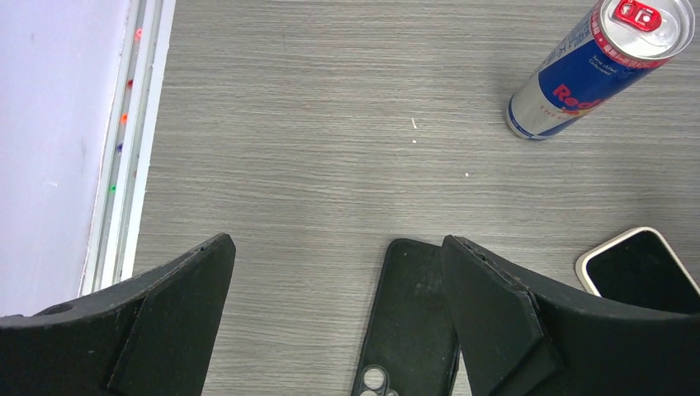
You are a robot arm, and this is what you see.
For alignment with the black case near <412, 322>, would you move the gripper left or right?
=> The black case near <412, 322>? right.
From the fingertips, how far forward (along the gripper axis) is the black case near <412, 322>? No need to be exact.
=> It's 29 millimeters.
